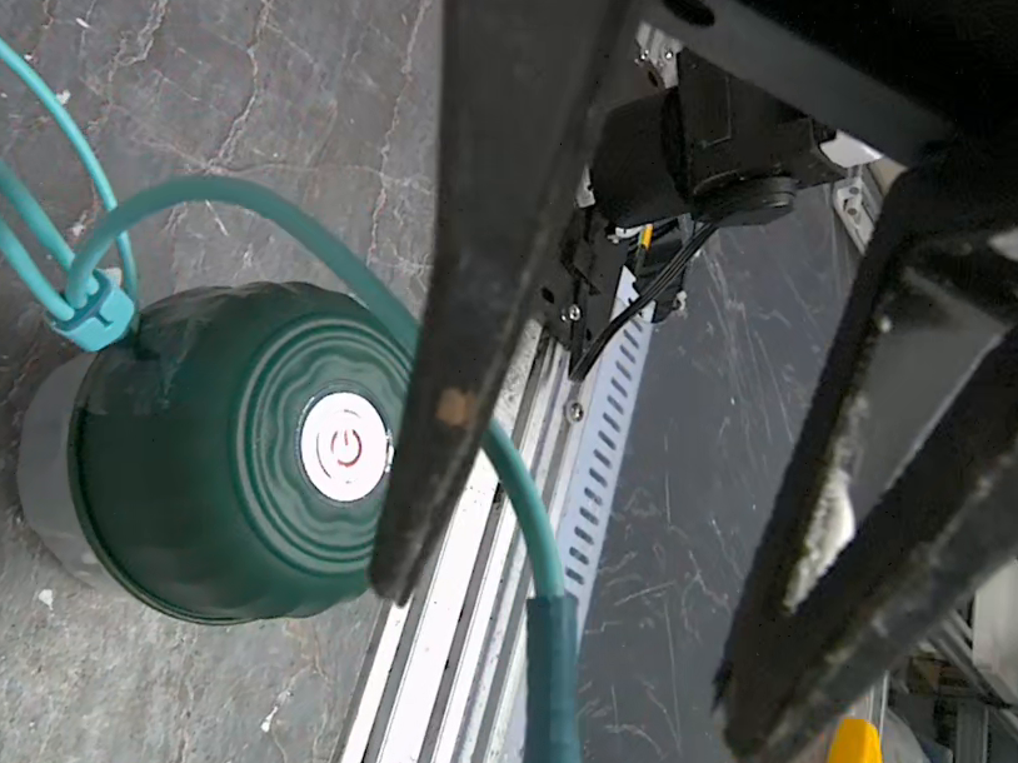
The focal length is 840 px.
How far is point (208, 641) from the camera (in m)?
0.297
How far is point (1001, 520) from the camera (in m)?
0.074
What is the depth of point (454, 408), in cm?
8.2
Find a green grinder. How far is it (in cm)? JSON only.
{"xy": [208, 445], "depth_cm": 19.0}
